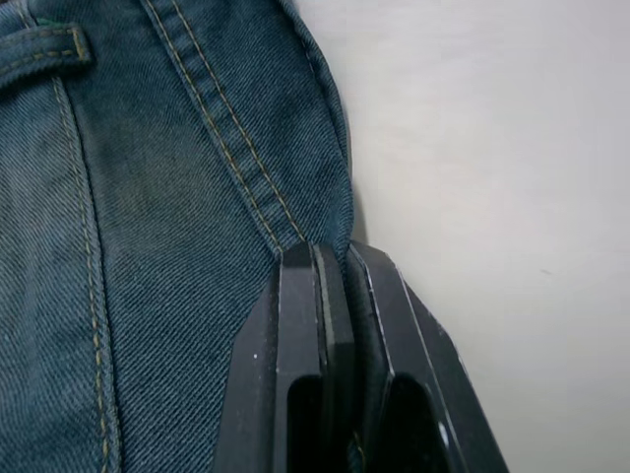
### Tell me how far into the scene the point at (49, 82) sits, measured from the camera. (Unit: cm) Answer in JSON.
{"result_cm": 11.7}

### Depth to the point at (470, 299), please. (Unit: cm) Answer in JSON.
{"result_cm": 9.3}

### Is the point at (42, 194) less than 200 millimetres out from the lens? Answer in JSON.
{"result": true}

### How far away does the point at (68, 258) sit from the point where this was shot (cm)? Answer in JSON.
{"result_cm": 9.7}

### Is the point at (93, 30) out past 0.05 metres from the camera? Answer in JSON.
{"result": true}

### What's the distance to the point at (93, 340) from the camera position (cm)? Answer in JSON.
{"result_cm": 8.8}

